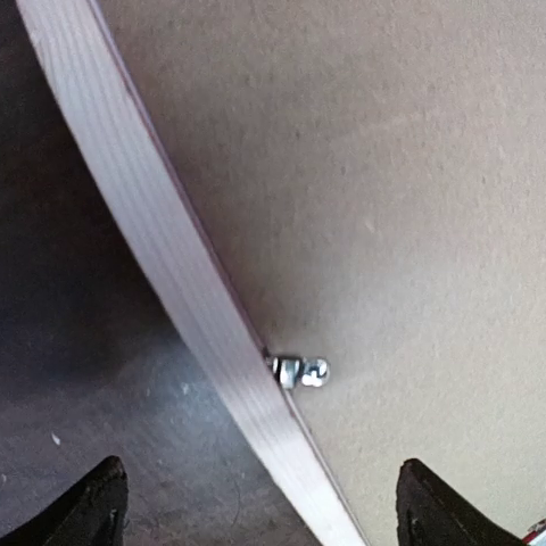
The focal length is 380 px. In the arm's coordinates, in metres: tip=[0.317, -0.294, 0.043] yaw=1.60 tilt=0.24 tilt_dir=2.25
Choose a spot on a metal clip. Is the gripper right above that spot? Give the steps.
Metal clip: pixel (300, 371)
Where the gripper would land: (252, 447)
Error right in the image ≈ 0.017 m
Error up in the image ≈ 0.020 m
Image right, in the arm's axes = (cos(yaw), sin(yaw)) = (cos(1.60), sin(1.60)) = (-0.029, 1.000)
Image up, in the arm's axes = (-sin(yaw), cos(yaw)) = (-1.000, -0.029)
Move = error right * image right + error up * image up = 0.017 * (-0.029, 1.000) + 0.020 * (-1.000, -0.029) = (-0.020, 0.016) m
New position = tip + move = (0.317, -0.294) + (-0.020, 0.016) = (0.297, -0.278) m
Length of the move = sqrt((-0.020)^2 + 0.016^2) = 0.026 m
Lined up (within 0.02 m)? 0.026 >= 0.02, so no
